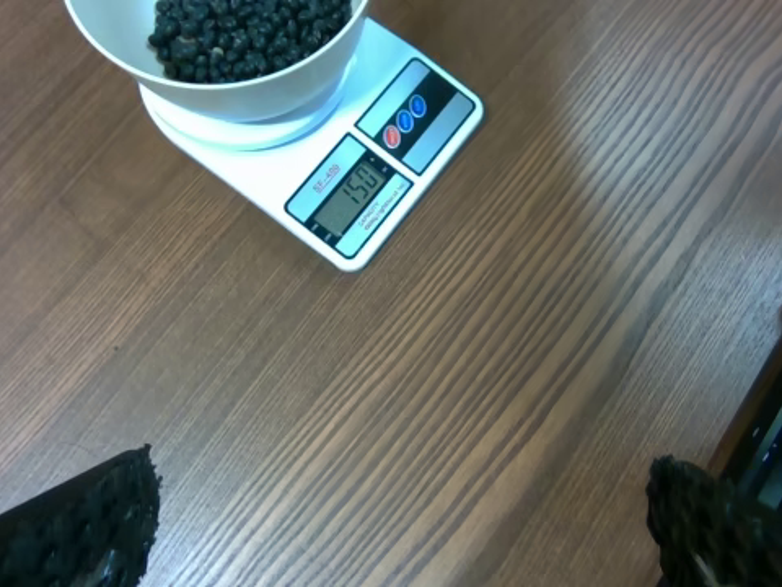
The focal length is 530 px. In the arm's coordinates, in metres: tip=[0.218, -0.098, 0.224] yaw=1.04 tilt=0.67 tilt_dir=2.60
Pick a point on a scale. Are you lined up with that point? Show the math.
Scale: pixel (336, 165)
Spot straight below the gripper: (409, 432)
Offset right in the picture ≈ -0.048 m
Offset up in the picture ≈ 0.165 m
Picture right, in the arm's axes = (cos(yaw), sin(yaw)) = (cos(1.04), sin(1.04)) = (0.506, 0.862)
Picture up, in the arm's axes = (-sin(yaw), cos(yaw)) = (-0.862, 0.506)
Move = offset right × picture right + offset up × picture up = -0.048 × (0.506, 0.862) + 0.165 × (-0.862, 0.506) = (-0.167, 0.042) m
Goal = tip + move = (0.218, -0.098) + (-0.167, 0.042) = (0.051, -0.056) m
Distance to move = √((-0.167)² + 0.042²) = 0.172 m
Lined up (within 0.02 m)? 0.172 ≥ 0.02, so no
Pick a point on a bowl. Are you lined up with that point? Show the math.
Bowl: pixel (129, 30)
Spot straight below the gripper: (409, 432)
Offset right in the picture ≈ -0.169 m
Offset up in the picture ≈ 0.233 m
Picture right, in the arm's axes = (cos(yaw), sin(yaw)) = (cos(1.04), sin(1.04)) = (0.506, 0.862)
Picture up, in the arm's axes = (-sin(yaw), cos(yaw)) = (-0.862, 0.506)
Move = offset right × picture right + offset up × picture up = -0.169 × (0.506, 0.862) + 0.233 × (-0.862, 0.506) = (-0.286, -0.028) m
Goal = tip + move = (0.218, -0.098) + (-0.286, -0.028) = (-0.068, -0.126) m
Distance to move = √((-0.286)² + (-0.028)²) = 0.287 m
Lined up (within 0.02 m)? 0.287 ≥ 0.02, so no
